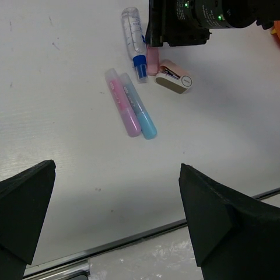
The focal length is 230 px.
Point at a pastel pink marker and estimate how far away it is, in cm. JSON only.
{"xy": [121, 102], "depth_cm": 37.7}
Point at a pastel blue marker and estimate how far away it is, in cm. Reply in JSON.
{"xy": [138, 108], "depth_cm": 38.1}
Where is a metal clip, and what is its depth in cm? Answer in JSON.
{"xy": [174, 78], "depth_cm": 39.9}
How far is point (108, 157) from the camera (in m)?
0.370
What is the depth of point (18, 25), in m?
0.370
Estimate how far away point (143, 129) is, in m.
0.383
